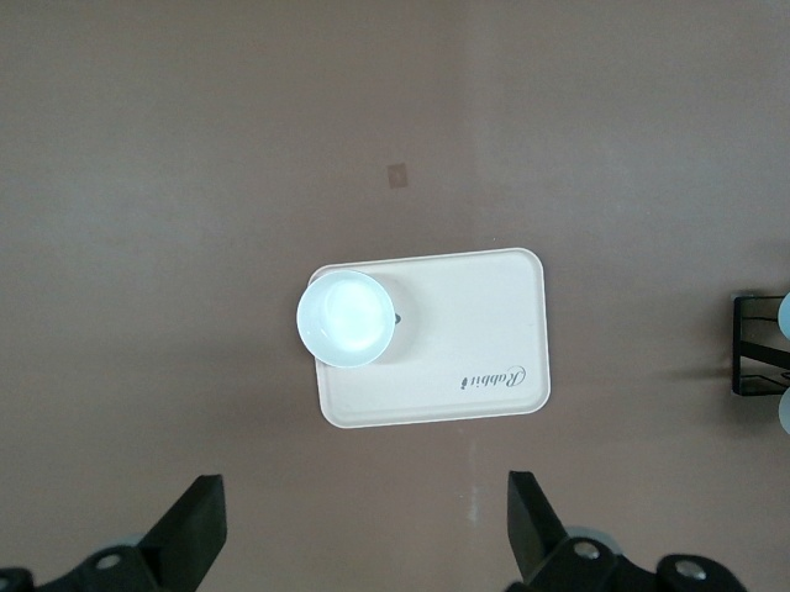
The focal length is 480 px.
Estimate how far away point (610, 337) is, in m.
0.627
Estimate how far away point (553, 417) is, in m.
0.639
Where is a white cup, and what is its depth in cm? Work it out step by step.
Position in the image: (347, 311)
Opposite edges: (298, 318), (395, 318)
Span in pixels = 395 − 298 = 97 px
Physical span ≈ 11.9 cm
Distance from the camera = focal length × physical span / span in pixels = 480 × 11.9 / 97 = 58.9 cm
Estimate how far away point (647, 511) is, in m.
0.647
